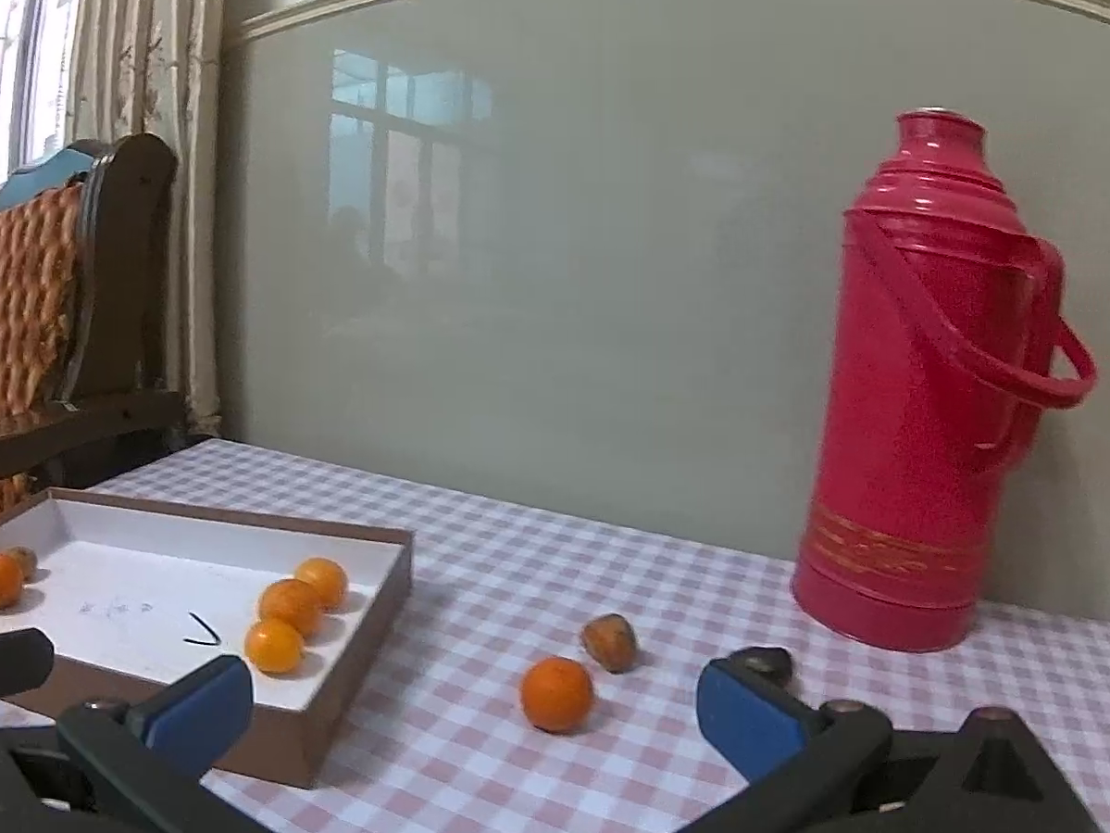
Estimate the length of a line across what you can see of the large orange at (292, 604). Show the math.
Real size: about 3.7 cm
Opposite edges: (264, 591), (319, 617)
Size in the image = sqrt((319 - 264)^2 + (617 - 591)^2) = 61 px
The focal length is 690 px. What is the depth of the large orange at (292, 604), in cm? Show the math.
Distance = focal length * real size / size in the image = 690 * 3.7 / 61 = 41.9 cm
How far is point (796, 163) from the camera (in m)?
0.479
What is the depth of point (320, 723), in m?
0.297
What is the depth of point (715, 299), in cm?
54.8
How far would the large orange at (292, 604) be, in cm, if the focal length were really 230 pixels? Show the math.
Distance = focal length * real size / size in the image = 230 * 3.7 / 61 = 14.0 cm
